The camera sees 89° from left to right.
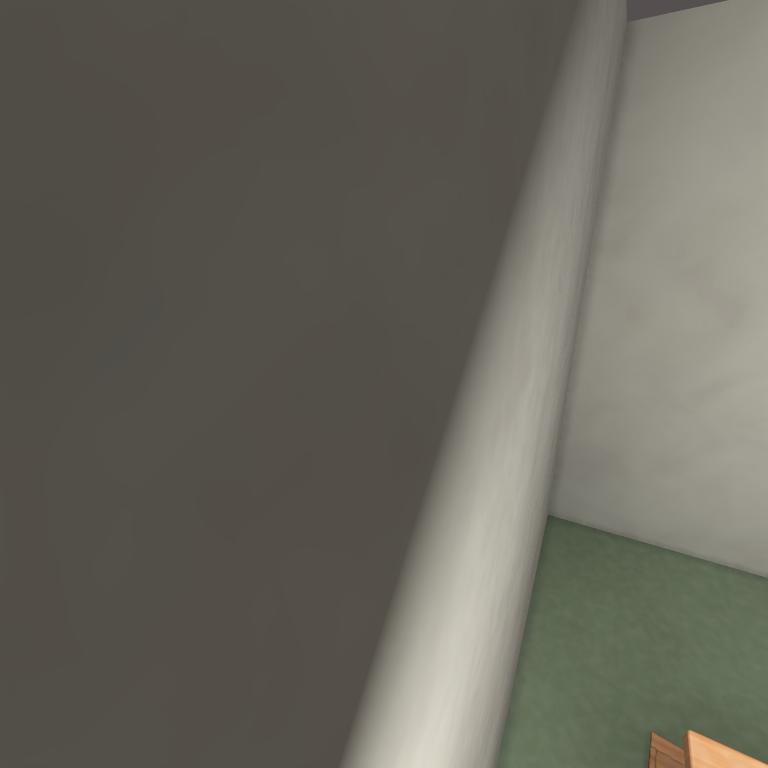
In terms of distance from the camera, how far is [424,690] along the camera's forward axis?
227 mm

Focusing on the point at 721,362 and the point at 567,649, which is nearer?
the point at 721,362

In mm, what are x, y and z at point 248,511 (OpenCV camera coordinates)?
(-26, 24, 74)

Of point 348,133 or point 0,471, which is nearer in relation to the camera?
point 0,471

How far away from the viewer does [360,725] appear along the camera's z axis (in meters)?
0.14

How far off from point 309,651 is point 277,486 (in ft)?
0.18

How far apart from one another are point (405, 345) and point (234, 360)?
69 millimetres

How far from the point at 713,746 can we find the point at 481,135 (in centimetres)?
136.9

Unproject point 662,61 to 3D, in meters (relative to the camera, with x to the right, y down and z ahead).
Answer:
(0.865, -1.001, 1.215)

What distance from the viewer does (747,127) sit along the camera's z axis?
1.20m

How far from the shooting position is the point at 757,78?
1.15 meters

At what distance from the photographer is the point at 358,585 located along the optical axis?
124 millimetres

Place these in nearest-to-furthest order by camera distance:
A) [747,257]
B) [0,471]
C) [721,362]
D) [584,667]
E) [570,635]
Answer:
[0,471] → [747,257] → [721,362] → [584,667] → [570,635]

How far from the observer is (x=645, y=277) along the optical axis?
152.4 centimetres

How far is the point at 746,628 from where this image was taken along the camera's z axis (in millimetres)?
1750

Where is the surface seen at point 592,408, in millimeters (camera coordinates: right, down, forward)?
(1011, 119, 1897)

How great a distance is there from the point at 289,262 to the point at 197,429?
0.113ft

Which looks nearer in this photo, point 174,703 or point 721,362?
point 174,703

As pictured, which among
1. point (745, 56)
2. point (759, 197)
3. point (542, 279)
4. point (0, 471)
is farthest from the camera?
point (759, 197)

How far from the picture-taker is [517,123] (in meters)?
0.21

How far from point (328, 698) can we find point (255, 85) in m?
0.15

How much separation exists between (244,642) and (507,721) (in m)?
2.04

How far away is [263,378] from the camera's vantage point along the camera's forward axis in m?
0.07
